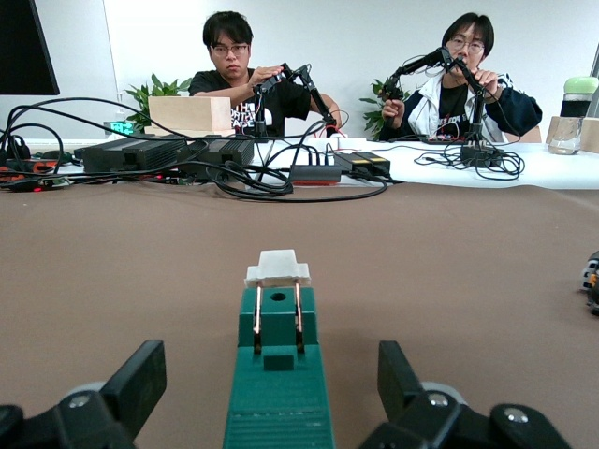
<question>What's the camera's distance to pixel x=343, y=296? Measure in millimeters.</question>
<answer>About 297 mm from the camera.</answer>
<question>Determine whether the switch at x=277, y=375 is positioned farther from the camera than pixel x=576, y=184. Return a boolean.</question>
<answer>false</answer>
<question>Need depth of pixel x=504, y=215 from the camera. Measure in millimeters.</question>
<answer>Depth: 494 mm.</answer>
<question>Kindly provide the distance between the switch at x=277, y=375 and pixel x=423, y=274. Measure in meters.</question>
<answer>0.206 m</answer>
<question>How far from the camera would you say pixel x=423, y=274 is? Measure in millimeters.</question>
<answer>That's 332 mm.</answer>
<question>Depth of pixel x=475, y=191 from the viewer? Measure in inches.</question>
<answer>It's roughly 23.9 in from the lens.</answer>
